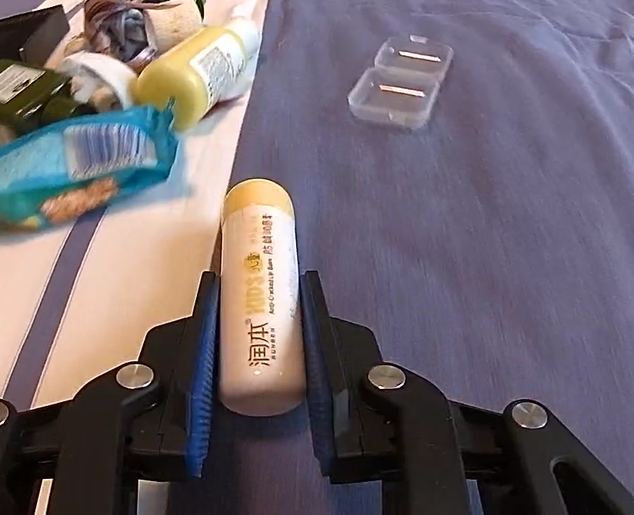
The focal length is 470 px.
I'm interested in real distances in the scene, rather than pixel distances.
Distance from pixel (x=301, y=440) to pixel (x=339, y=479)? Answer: 1.7 in
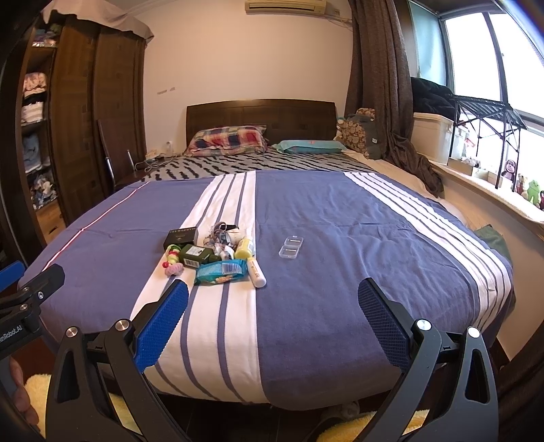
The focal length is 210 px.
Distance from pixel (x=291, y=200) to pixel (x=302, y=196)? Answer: 2.6 in
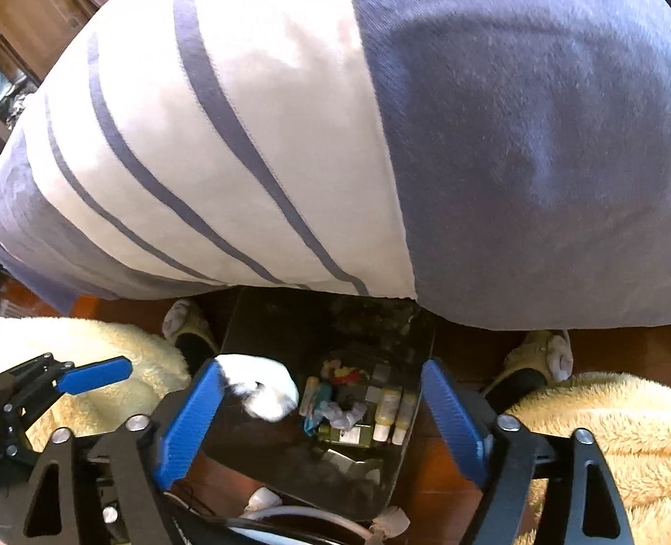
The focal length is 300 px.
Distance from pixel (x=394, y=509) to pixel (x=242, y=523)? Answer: 8.7 in
